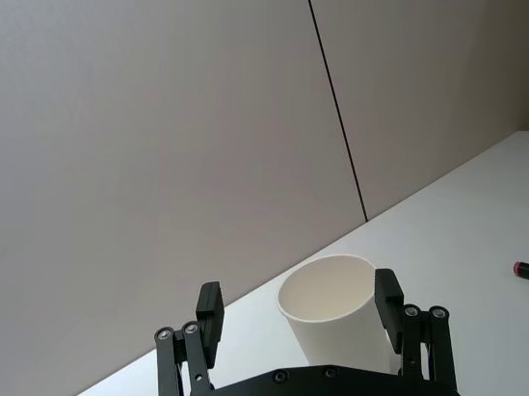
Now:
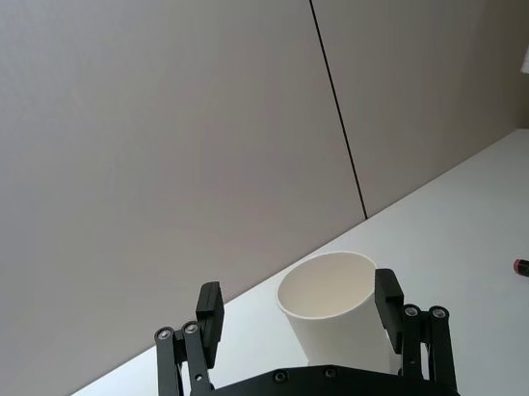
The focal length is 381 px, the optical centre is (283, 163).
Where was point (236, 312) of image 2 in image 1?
[236, 315]
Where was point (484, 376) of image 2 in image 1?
[484, 378]
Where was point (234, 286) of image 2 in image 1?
[234, 290]
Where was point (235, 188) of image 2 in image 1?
[235, 190]
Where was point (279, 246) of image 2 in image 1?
[280, 248]
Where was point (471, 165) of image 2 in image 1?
[471, 167]
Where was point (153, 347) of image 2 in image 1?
[153, 350]
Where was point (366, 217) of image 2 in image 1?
[366, 219]
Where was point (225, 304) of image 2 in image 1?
[226, 307]
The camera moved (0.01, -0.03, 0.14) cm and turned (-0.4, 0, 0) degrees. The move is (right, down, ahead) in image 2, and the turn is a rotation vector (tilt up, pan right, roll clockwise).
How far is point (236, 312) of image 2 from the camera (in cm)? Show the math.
Same point in image 1: (236, 315)
Lens distortion: small
With the camera's turn undone = (236, 315) rotated by (0.4, 0, 0) degrees = (236, 312)
Parallax in x = 236 - 236 = 0 px, too small to triangulate
Depth by eye ≈ 48.2 cm
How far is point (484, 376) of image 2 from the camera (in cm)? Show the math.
Same point in image 1: (484, 378)
Lens distortion: small
With the camera's turn undone = (484, 378) rotated by (0.4, 0, 0) degrees = (483, 375)
Parallax in x = 483 - 484 = -1 px, too small to triangulate
Depth by eye ≈ 31.5 cm
